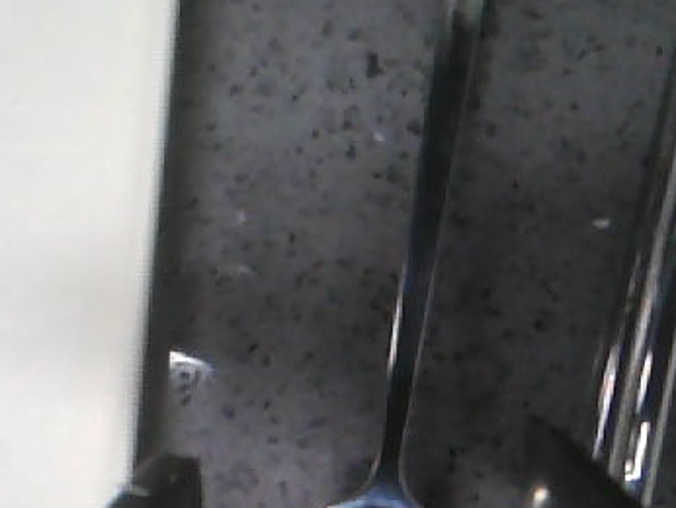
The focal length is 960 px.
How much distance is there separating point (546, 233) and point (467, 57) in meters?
0.036

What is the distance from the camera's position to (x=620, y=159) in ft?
0.597

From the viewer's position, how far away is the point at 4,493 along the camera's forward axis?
188mm

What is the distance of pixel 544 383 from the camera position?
188 mm

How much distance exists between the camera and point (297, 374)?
0.187m

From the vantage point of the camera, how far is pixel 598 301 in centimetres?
18.5

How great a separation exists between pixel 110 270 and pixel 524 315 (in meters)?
0.080

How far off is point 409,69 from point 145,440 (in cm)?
8.8

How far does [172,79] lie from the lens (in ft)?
0.587

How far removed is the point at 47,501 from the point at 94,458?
0.042 feet

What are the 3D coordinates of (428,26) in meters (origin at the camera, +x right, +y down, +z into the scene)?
(0.017, -0.042, 0.179)

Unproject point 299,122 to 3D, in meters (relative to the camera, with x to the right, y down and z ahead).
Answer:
(-0.007, -0.025, 0.181)

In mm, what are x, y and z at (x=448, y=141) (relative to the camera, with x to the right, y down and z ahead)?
(21, -21, 181)

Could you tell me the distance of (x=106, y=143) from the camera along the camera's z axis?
0.179m

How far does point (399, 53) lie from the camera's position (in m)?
0.180

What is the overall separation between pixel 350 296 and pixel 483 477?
0.148 feet

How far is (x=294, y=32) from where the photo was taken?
0.586ft

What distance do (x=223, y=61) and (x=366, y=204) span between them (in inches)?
1.48
